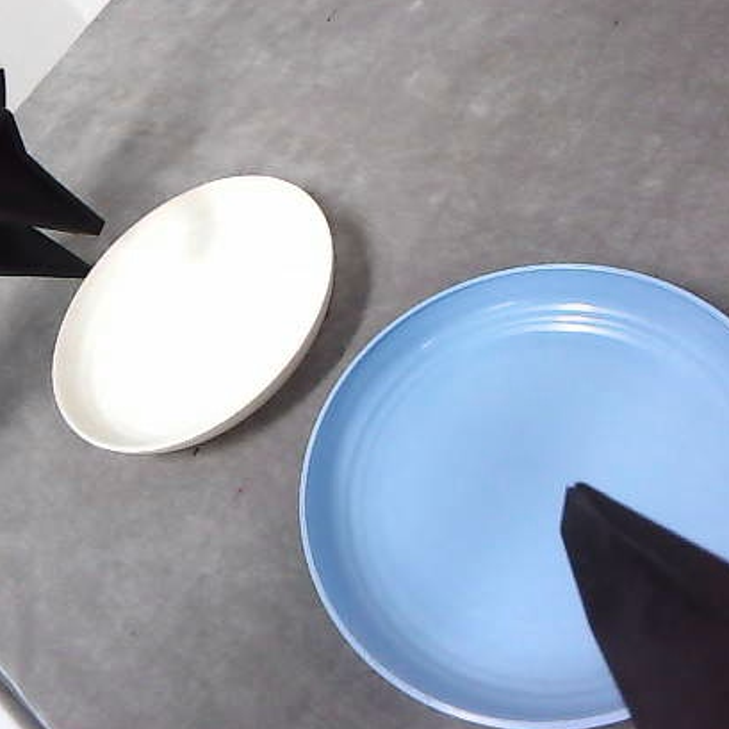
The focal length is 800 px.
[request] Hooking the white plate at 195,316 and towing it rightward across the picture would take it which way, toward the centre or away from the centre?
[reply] toward the centre
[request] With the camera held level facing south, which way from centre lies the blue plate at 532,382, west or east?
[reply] west
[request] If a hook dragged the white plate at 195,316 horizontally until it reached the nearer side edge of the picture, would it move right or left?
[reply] left
